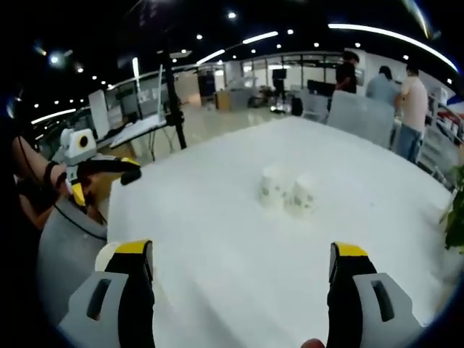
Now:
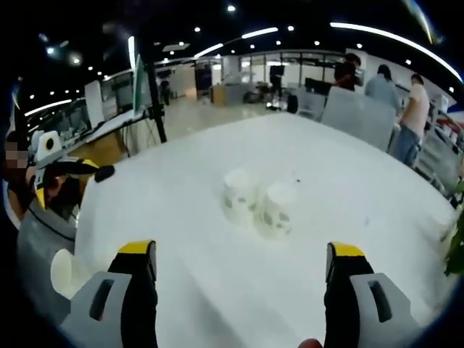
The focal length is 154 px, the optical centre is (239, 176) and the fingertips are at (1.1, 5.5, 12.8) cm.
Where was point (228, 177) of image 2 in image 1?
[265, 171]
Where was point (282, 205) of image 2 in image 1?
[309, 189]
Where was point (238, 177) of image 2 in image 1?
[272, 171]
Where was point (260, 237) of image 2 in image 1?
[289, 217]
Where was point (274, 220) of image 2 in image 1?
[302, 202]
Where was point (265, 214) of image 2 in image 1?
[295, 198]
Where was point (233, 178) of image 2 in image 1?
[269, 171]
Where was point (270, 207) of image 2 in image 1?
[300, 192]
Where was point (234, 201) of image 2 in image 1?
[271, 189]
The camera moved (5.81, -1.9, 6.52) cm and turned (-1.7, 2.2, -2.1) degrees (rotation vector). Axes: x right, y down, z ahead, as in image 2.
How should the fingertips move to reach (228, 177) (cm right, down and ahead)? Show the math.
Same point in image 1: (265, 171)
Lens distortion: small
With the camera's turn undone = (265, 171) rotated by (1.7, -2.2, 2.1) degrees = (259, 167)
Parallax in x = 259 - 228 = 31 px
Pixels from centre = 259 - 239 = 20 px
Depth = (focal length * move right - pixels from centre * move ahead) / parallax = (154 * 5.81 - 20 * 6.52) / 31 = (894.74 - 130.4) / 31 = 764.34 / 31 = 24.7 cm
Right of the camera ~ -1.9 cm
Down from the camera ~ 0.3 cm
From the fingertips = (right, down, depth) - fingertips = (-1.9, 0.3, 24.7) - (1.1, 5.5, 12.8) = (-3.0, -5.2, 11.9) cm
Between the fingers? no
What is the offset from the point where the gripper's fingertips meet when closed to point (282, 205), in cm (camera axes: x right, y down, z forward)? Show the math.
Same point in image 1: (309, 189)
Lens distortion: too large to triangulate
Depth by eye ~ 20.3 cm
Right of the camera ~ 5.9 cm
Down from the camera ~ 4.0 cm
From the fingertips = (right, down, depth) - fingertips = (5.9, 4.0, 20.3) - (1.1, 5.5, 12.8) = (4.8, -1.5, 7.5) cm
Between the fingers? no
